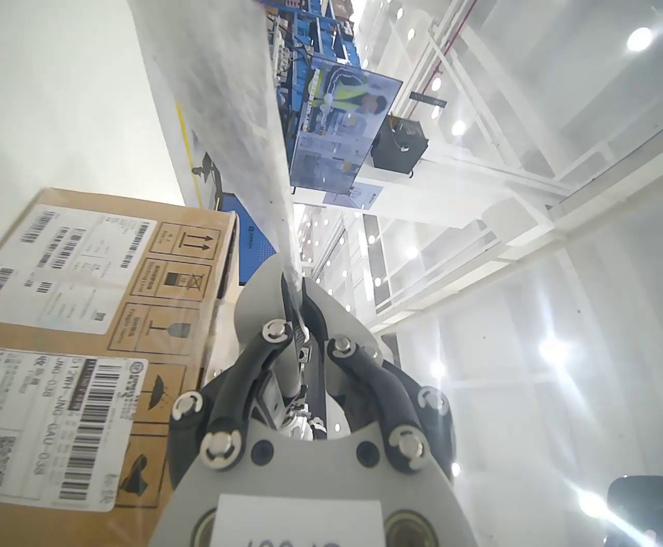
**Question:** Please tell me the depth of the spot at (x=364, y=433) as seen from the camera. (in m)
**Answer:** It's roughly 0.061 metres from the lens.

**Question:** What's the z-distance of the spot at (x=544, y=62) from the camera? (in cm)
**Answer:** Looks like 359.3 centimetres.

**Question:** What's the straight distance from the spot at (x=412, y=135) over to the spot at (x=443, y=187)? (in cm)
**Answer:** They're about 114.9 centimetres apart.

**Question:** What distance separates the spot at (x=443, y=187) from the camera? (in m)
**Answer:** Estimated at 4.082 metres.

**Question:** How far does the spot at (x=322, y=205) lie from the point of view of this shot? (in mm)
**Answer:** The camera is 4216 millimetres from the spot at (x=322, y=205).

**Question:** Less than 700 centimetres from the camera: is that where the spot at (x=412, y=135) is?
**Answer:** Yes.

